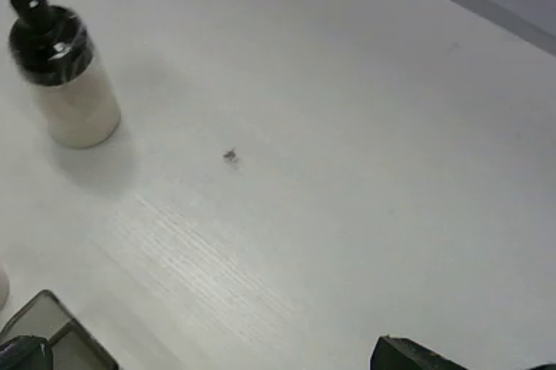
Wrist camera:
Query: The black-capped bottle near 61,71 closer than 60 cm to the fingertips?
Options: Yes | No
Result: Yes
